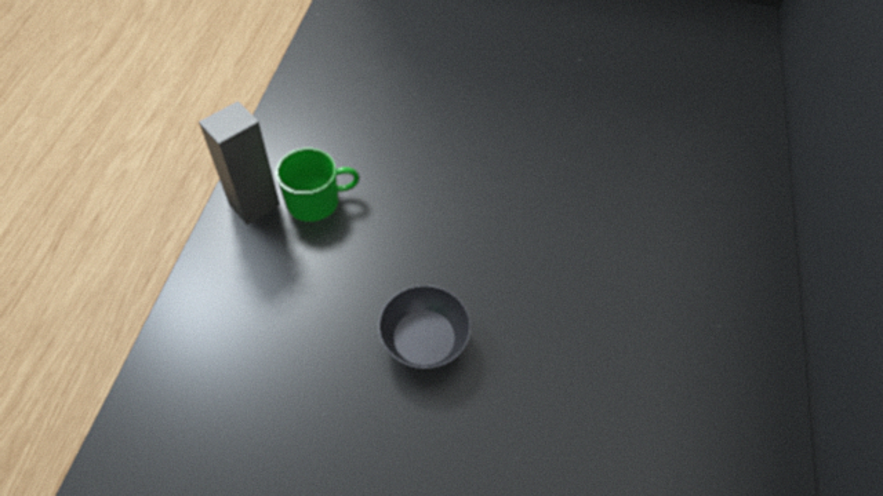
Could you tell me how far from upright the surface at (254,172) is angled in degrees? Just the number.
0
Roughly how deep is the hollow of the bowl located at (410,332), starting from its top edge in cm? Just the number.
3.5
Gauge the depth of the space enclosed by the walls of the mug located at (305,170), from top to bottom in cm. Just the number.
6.1
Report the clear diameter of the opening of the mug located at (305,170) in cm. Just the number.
8.1
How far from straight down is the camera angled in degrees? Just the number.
34
